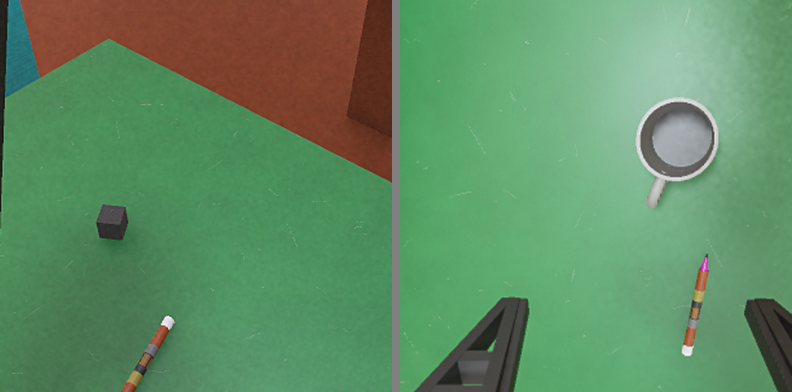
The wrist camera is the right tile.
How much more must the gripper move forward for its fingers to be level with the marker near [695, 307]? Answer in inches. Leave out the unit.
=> 12.2
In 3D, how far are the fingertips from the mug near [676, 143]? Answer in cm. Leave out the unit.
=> 39.0
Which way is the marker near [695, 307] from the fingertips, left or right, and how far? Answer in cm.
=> right 10.3
